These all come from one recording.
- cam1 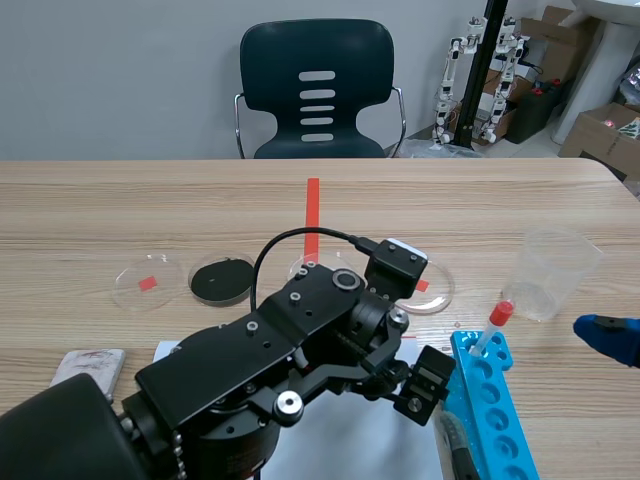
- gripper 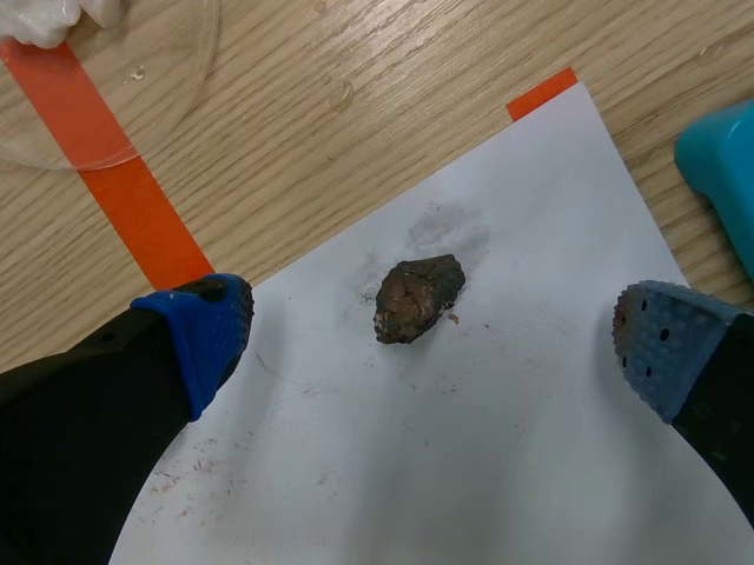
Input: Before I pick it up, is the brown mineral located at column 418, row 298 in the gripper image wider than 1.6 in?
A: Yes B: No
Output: B: No
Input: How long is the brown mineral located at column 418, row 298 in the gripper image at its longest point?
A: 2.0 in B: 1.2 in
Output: B: 1.2 in
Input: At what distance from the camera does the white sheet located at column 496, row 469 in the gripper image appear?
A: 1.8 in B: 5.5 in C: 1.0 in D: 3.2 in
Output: B: 5.5 in
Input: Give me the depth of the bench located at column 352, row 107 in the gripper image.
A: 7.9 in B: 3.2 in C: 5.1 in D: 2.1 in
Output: C: 5.1 in
